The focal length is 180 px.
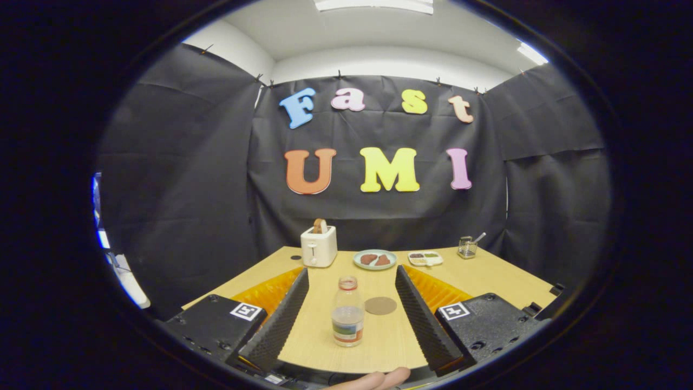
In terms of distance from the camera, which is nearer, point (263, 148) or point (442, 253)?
point (442, 253)

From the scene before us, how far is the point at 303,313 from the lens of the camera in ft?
1.23

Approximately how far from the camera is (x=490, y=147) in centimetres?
95.0

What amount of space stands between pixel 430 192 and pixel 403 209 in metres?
0.21

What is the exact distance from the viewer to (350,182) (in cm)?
101.6

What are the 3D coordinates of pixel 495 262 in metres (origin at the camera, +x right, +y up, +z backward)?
(0.648, -0.318, -0.562)

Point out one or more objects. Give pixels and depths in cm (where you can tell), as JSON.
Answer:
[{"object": "small divided dish", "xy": [425, 258], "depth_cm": 73.6}, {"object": "light wooden table", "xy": [487, 276], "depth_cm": 47.0}, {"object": "white toaster", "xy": [319, 246], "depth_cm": 69.7}, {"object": "round brown coaster", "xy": [380, 305], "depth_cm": 41.9}, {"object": "small wire holder", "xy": [466, 247]}, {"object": "clear plastic bottle", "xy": [347, 311]}]

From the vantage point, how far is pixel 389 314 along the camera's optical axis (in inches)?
14.60

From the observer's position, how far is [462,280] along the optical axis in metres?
0.49

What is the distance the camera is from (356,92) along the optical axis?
1.03m

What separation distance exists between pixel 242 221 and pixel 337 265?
0.69 m

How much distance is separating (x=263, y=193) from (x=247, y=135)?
49.4 centimetres

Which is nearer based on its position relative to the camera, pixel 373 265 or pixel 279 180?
pixel 373 265

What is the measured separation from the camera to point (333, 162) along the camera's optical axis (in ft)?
3.38

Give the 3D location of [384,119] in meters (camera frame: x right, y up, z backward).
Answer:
(0.203, 0.603, -1.016)

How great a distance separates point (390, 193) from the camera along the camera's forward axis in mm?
997

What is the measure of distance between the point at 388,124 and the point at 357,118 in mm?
202

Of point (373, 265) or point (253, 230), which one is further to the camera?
point (253, 230)
